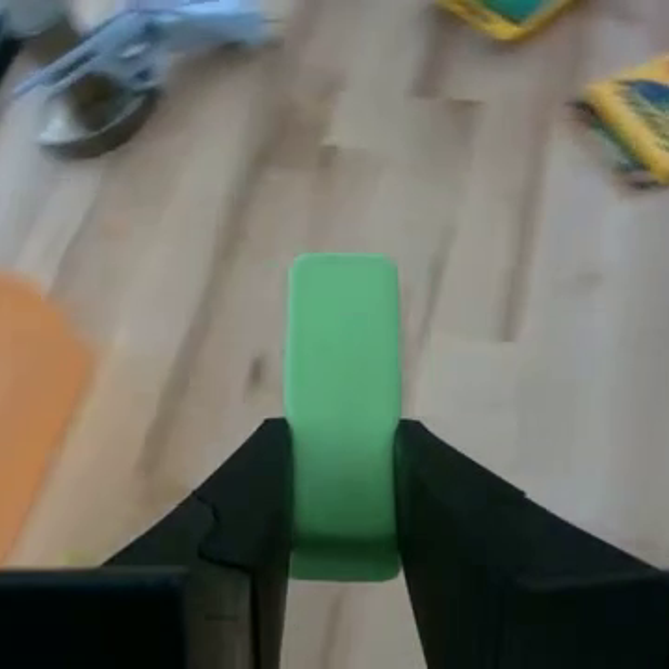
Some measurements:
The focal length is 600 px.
How wide is the bright-green block @ (342, 389), so I know how far to open the claw? [centimetres] No need to be exact. Number only.
Answer:
2
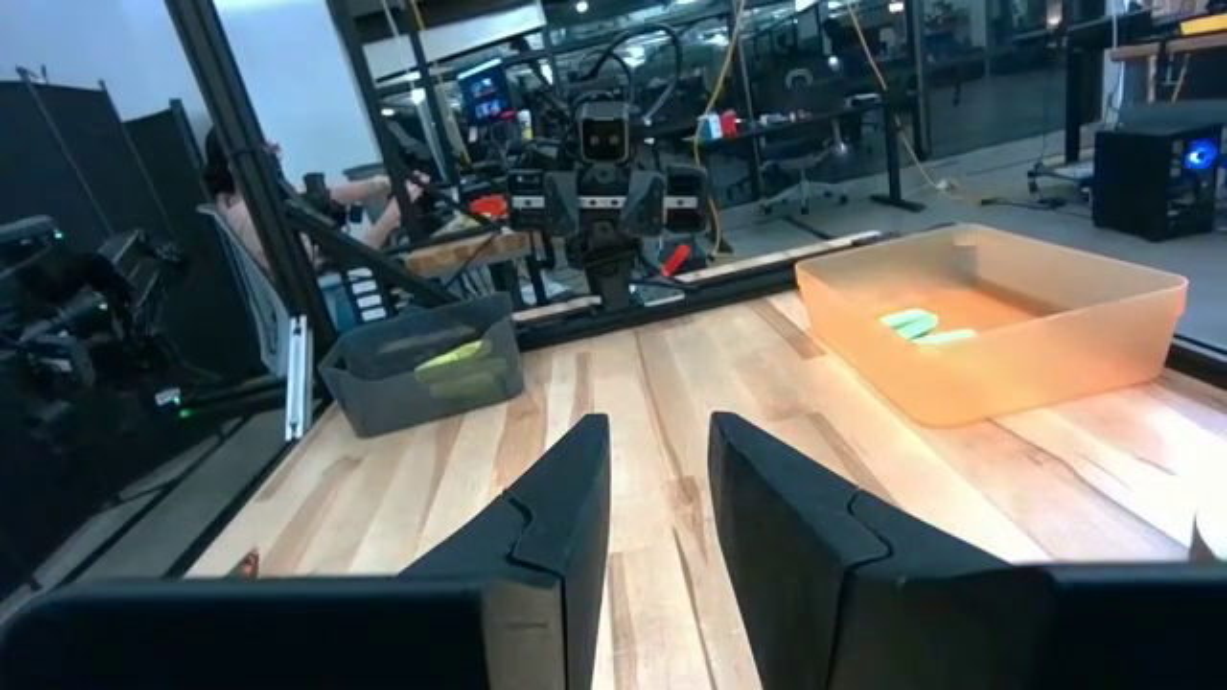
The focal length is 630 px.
How wide is the box @ (393, 393), so I know how far to open the claw? [centimetres] No need to be exact. Number only.
Answer:
18
